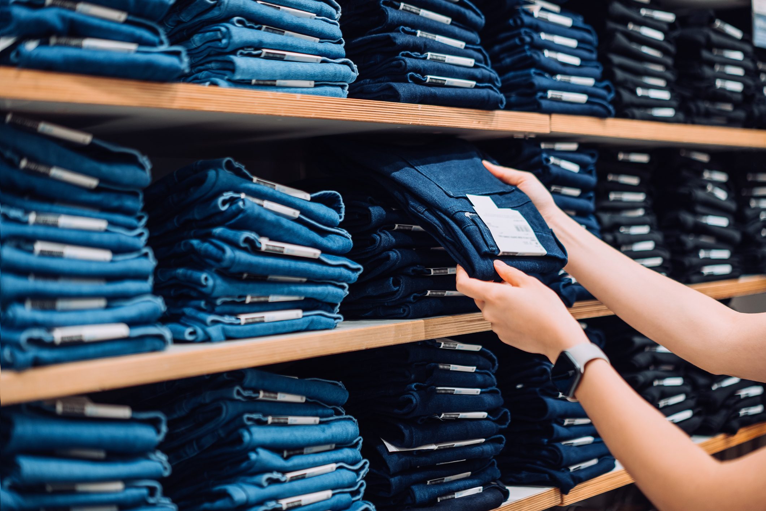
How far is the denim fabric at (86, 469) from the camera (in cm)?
84.6
